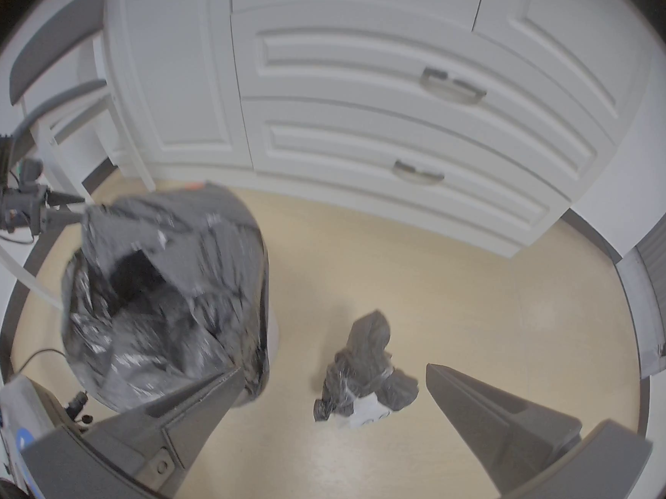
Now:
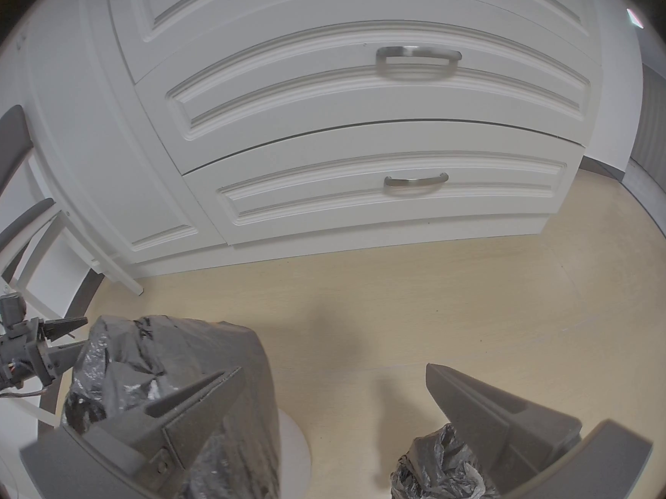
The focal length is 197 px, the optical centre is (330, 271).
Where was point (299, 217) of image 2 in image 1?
[321, 166]
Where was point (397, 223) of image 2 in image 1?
[394, 200]
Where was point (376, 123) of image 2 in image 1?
[405, 118]
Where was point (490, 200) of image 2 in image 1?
[473, 210]
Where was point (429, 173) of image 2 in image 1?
[431, 169]
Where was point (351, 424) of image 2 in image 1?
[308, 330]
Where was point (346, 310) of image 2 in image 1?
[332, 249]
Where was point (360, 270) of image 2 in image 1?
[353, 225]
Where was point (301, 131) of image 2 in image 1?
[349, 102]
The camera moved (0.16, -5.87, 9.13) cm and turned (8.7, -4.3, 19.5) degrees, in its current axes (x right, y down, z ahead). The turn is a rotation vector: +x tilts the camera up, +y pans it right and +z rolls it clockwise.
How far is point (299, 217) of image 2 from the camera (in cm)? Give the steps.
Same point in image 1: (321, 166)
Lens distortion: too large to triangulate
Depth ≈ 36.3 cm
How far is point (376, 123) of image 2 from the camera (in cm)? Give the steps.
Same point in image 1: (405, 118)
Lens distortion: too large to triangulate
Depth ≈ 23.0 cm
